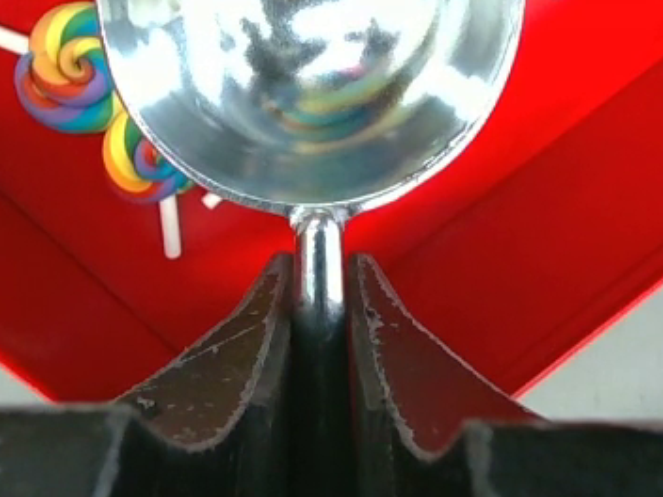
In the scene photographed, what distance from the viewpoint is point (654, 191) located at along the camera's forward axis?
0.163 m

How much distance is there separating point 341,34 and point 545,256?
0.259 ft

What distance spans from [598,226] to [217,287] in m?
0.091

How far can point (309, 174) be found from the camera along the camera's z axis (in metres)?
0.119

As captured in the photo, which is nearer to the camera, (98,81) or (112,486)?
(112,486)

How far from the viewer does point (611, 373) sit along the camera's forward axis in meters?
0.256

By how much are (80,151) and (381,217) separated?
0.074 m

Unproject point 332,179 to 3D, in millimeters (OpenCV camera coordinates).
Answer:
(0, -11, 119)

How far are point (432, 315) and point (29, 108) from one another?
101 millimetres

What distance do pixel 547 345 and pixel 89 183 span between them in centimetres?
10.2

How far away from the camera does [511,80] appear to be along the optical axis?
18.1 cm

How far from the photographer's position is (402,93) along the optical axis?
0.120 m

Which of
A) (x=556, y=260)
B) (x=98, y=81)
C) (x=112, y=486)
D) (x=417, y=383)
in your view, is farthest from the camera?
(x=556, y=260)

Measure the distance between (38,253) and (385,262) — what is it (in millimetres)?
86

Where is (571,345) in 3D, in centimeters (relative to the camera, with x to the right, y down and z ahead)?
(4.8, 1.9, 14.9)

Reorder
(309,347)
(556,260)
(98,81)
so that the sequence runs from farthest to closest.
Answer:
(556,260)
(98,81)
(309,347)

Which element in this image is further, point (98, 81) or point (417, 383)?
point (98, 81)

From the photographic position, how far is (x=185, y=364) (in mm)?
91

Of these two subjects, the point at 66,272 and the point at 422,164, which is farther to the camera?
the point at 66,272

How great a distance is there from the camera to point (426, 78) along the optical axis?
119mm

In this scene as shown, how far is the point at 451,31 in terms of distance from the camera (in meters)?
0.117

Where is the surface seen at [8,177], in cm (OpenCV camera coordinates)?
(-6.7, -1.5, 15.2)

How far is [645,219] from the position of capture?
159 millimetres
